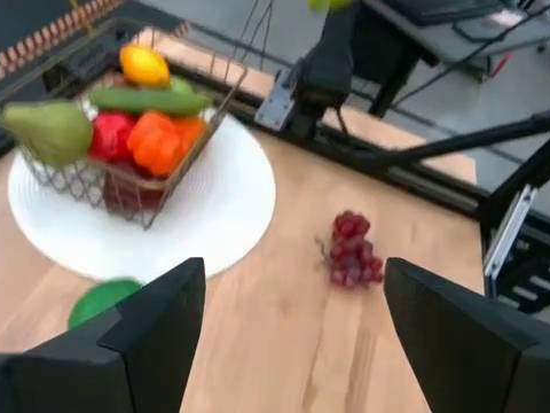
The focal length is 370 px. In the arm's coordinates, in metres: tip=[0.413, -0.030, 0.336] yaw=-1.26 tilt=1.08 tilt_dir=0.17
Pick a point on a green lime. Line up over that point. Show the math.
Green lime: at (102, 297)
Where the gripper would land: below the image
Offset right in the image ≈ -0.107 m
Offset up in the image ≈ 0.117 m
Image right, in the arm's axes = (cos(yaw), sin(yaw)) = (cos(-1.26), sin(-1.26)) = (0.306, -0.952)
Image up, in the arm's axes = (-sin(yaw), cos(yaw)) = (0.952, 0.306)
Move = offset right · image right + offset up · image up = -0.107 · (0.306, -0.952) + 0.117 · (0.952, 0.306) = (0.079, 0.138) m
New position = tip + move = (0.413, -0.030) + (0.079, 0.138) = (0.492, 0.108) m
Length of the move = √(0.079² + 0.138²) = 0.159 m
Lined up before the move (within 0.02 m)? 0.159 ≥ 0.02, so no
